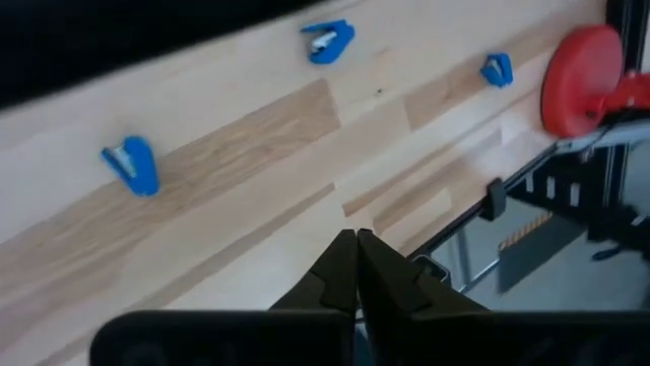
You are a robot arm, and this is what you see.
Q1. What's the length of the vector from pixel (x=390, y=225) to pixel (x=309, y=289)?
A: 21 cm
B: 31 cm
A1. B

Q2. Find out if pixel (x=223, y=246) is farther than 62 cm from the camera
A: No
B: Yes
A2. A

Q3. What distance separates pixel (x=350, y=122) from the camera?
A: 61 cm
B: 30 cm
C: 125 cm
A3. B

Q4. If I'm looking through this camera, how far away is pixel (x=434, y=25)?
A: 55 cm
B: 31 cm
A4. B

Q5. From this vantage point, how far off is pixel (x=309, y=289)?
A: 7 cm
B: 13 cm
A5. A

